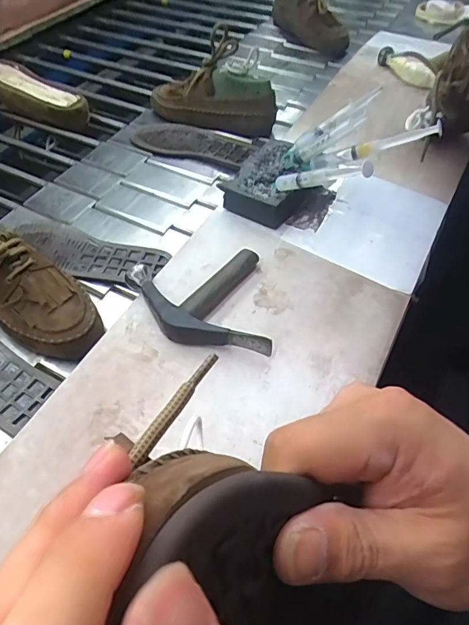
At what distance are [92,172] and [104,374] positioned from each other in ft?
1.385

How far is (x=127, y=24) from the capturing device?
3.587 ft

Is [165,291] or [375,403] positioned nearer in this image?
[375,403]

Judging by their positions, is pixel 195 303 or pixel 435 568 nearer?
pixel 435 568

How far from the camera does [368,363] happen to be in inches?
16.04

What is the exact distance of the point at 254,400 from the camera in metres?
0.386

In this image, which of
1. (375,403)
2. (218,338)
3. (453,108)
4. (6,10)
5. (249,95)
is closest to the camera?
(375,403)

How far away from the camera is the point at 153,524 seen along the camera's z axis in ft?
0.345

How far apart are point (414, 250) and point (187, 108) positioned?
46.8cm

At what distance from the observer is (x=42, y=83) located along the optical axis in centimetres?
80.5

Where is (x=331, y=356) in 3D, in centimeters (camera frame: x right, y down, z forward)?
(9.1, 4.1, 41.3)

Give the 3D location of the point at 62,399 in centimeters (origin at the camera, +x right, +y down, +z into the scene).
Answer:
(-15.2, 7.7, 38.8)

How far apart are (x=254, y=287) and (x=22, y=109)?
61.1 centimetres

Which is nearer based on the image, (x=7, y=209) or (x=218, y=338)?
(x=218, y=338)

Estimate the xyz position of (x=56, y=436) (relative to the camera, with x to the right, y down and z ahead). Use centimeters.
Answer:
(-14.8, 10.3, 36.5)

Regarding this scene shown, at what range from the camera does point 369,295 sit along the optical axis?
0.456 m

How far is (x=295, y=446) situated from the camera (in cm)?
15.3

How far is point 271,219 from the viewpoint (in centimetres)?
51.0

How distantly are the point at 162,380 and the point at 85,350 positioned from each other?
0.120 m

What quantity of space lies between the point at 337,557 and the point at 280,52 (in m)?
1.060

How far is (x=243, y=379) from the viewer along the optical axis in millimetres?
399

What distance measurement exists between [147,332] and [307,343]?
0.512 ft

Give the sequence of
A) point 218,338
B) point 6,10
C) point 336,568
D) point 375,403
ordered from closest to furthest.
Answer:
point 336,568, point 375,403, point 218,338, point 6,10
